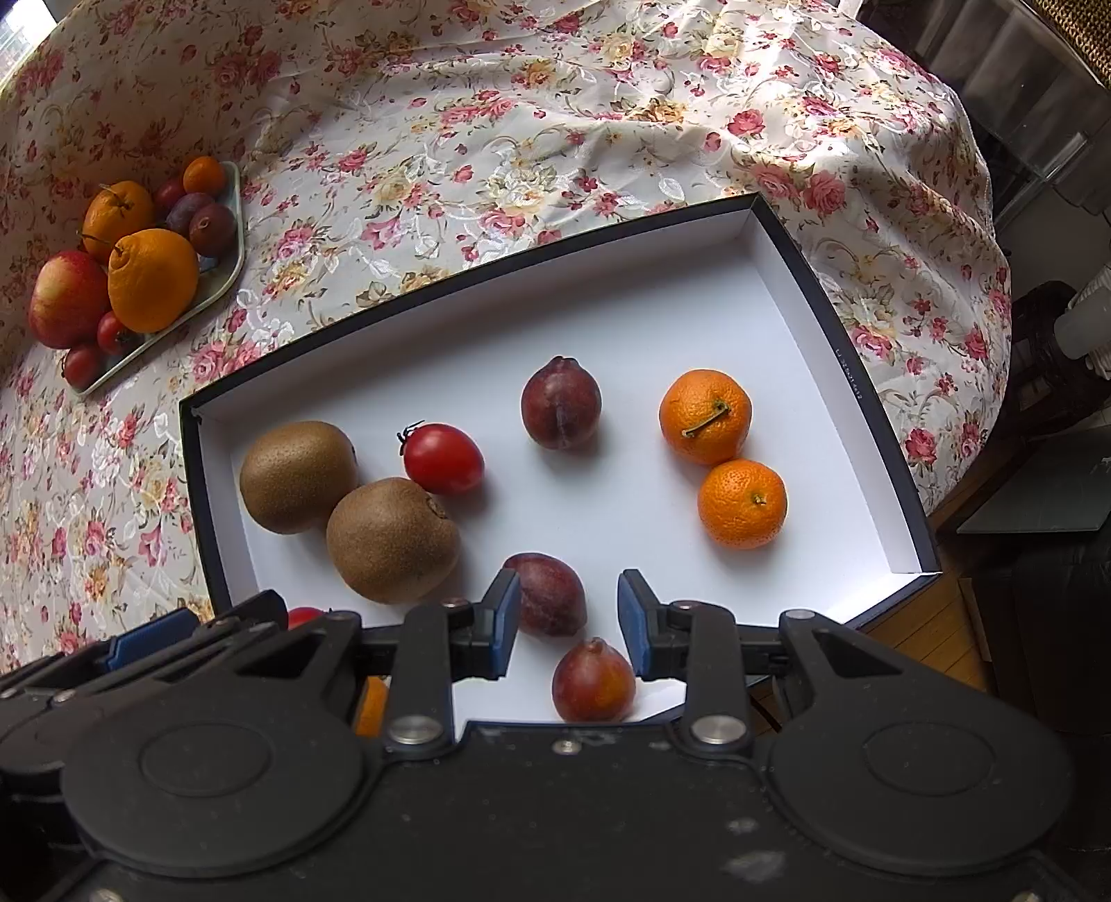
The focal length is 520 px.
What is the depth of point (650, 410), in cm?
24.5
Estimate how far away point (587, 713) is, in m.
0.19
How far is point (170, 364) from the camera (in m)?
0.26
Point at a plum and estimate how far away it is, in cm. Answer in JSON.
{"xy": [548, 592], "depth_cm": 20.2}
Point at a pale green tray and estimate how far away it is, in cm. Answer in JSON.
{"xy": [232, 271], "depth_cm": 26.9}
